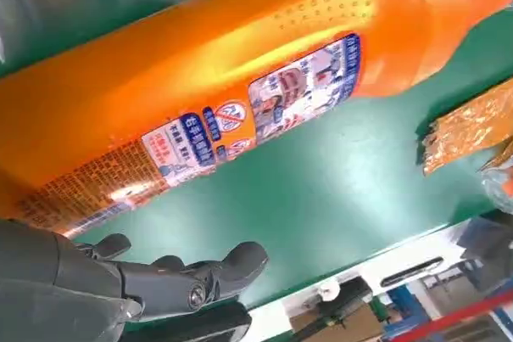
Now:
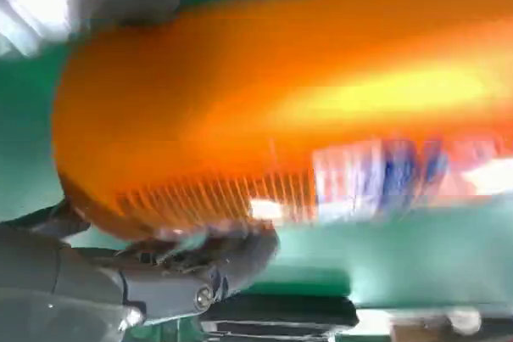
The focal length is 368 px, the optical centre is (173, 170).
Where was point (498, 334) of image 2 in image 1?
[353, 296]
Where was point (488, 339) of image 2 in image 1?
[350, 304]
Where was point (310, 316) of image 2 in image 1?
[211, 326]
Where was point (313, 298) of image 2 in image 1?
[210, 309]
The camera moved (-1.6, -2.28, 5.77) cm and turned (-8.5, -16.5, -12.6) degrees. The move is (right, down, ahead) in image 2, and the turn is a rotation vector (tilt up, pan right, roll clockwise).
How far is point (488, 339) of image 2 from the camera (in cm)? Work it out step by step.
Match in image 1: (350, 304)
Lens distortion: small
With the camera's turn undone = (350, 304) rotated by (8.5, 16.5, 12.6) degrees = (454, 316)
Shift in x = 454 - 488 = -34 px
Pixels from centre = 454 - 173 = 281 px
Depth = (focal length × move right - pixels from centre × move ahead) / shift = (368 × (-1.6) - 281 × 5.77) / (-34) = (-588.8 - 1621.37) / (-34) = -2210.17 / (-34) = 65.0 cm
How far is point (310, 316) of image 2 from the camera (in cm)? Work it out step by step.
Match in image 1: (211, 326)
Lens distortion: small
With the camera's turn undone = (211, 326) rotated by (8.5, 16.5, 12.6) degrees = (288, 288)
Shift in y = 288 - 316 = -28 px
Pixels from centre = 288 - 170 = 118 px
Depth = (focal length × move down - pixels from centre × move ahead) / shift = (368 × (-2.28) - 118 × 5.77) / (-28) = (-839.04 - 680.86) / (-28) = -1519.9 / (-28) = 54.3 cm
